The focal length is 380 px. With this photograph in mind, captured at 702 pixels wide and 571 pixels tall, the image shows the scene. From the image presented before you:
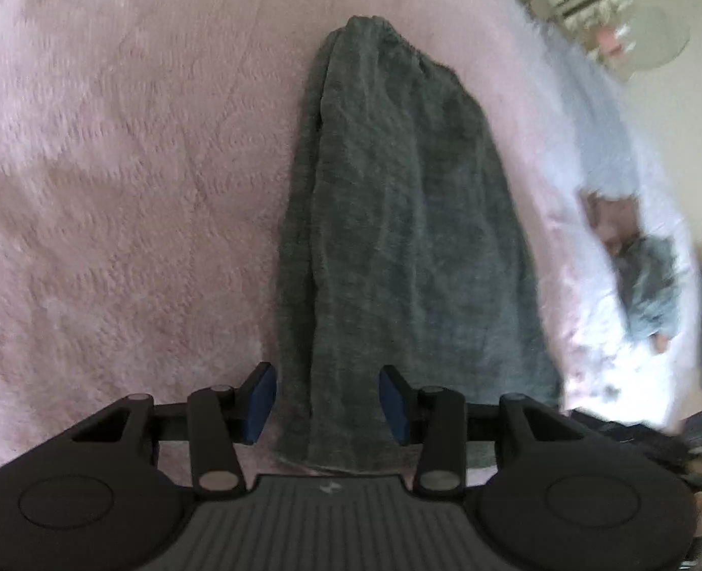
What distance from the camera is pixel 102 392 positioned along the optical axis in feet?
0.358

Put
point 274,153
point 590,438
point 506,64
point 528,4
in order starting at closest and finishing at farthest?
1. point 590,438
2. point 274,153
3. point 506,64
4. point 528,4

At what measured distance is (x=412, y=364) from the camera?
21.1cm

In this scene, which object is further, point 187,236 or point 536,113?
point 536,113

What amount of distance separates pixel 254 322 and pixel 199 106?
0.118m

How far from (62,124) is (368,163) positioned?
7.19 inches

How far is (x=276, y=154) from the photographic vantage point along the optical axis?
0.645ft

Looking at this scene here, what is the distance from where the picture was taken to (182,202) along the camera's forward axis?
155 mm

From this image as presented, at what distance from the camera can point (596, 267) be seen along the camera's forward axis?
56.1 centimetres

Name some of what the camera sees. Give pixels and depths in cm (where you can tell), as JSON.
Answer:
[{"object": "pink bedspread", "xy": [110, 187], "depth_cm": 13.3}, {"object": "crumpled grey garment", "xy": [653, 288]}]

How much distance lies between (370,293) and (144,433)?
5.91 inches

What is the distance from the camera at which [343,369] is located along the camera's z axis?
0.576ft

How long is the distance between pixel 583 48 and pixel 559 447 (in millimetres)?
2329

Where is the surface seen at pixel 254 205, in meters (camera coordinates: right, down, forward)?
(-0.048, -0.040, 0.181)

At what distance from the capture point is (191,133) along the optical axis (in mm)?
165

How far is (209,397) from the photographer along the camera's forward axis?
3.63 inches

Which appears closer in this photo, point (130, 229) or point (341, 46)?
point (130, 229)

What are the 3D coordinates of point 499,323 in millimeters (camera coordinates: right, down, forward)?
(121, 31, 288)
